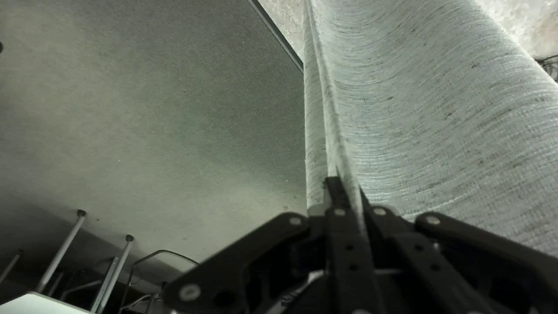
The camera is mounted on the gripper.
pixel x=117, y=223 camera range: 282.2 cm
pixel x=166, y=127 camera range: 201.1 cm
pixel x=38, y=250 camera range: 328.1 cm
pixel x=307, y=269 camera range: 12.5 cm
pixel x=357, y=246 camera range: 9.8 cm
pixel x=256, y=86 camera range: 176.5 cm
